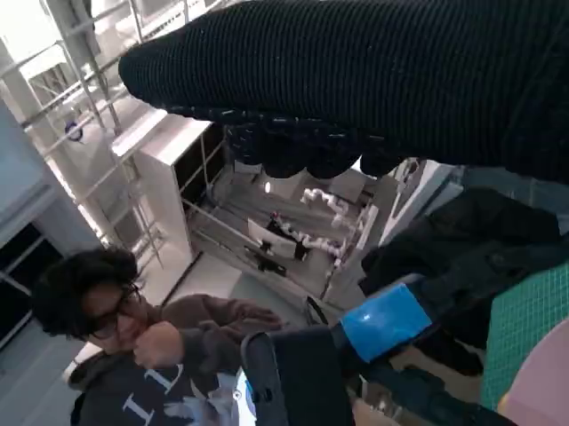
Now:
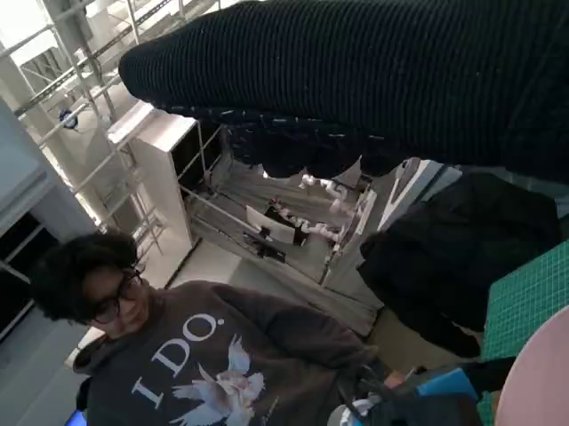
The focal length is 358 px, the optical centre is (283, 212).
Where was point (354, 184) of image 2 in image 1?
[355, 198]
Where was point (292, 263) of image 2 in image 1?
[292, 277]
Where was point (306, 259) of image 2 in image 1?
[306, 274]
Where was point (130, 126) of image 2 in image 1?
[134, 139]
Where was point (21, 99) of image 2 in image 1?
[28, 112]
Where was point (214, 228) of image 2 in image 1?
[215, 241]
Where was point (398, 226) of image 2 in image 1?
[399, 241]
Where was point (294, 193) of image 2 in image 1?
[296, 207]
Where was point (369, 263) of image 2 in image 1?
[370, 278]
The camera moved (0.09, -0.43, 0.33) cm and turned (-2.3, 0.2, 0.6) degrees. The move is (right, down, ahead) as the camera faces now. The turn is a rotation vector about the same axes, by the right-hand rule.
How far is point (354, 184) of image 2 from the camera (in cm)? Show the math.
Same point in image 1: (355, 198)
Lens distortion: small
Corrected for the turn = (355, 198) rotated by (2.3, -0.2, -0.6) degrees = (354, 183)
Parallax in y = 183 - 184 = -1 px, too small to triangulate
Estimated depth ≈ 463.5 cm
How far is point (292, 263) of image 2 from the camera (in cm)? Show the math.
Same point in image 1: (292, 277)
Lens distortion: small
Corrected for the turn = (292, 277) rotated by (2.3, -0.2, -0.6) degrees = (291, 262)
Parallax in x = 291 - 292 = -1 px, too small to triangulate
Estimated depth ≈ 506.6 cm
